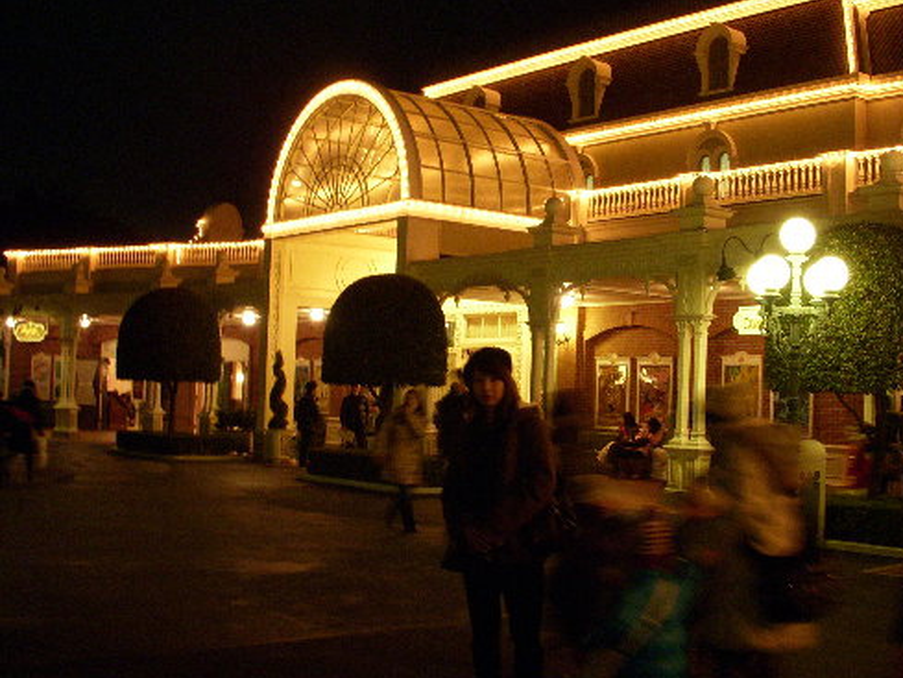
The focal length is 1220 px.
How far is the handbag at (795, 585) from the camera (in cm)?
465.0
